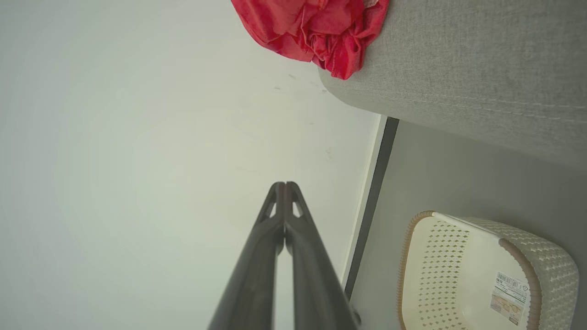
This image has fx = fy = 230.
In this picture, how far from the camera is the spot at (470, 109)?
166 millimeters.
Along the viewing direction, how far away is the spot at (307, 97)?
602 millimeters.
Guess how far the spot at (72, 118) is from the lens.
536 millimeters.
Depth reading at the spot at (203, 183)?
673 millimeters.
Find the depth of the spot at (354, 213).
801 millimeters.
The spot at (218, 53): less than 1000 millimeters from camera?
Yes.
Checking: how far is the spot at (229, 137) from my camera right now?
622 millimeters.
